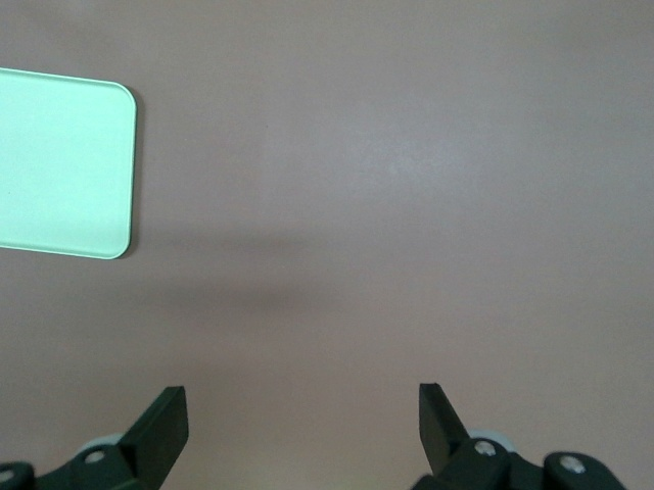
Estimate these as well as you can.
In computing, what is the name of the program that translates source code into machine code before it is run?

A compiler

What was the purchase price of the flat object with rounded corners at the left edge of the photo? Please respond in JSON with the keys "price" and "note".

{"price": null, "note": "The price cannot be determined from the photo."}

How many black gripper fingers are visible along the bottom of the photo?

Two black gripper fingers are visible.

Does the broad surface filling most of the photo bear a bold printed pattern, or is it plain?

The surface is plain, with only soft shadows and reflections of light upon it.

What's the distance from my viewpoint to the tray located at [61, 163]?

59.8 centimetres

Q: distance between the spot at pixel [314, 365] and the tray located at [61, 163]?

50.3 centimetres

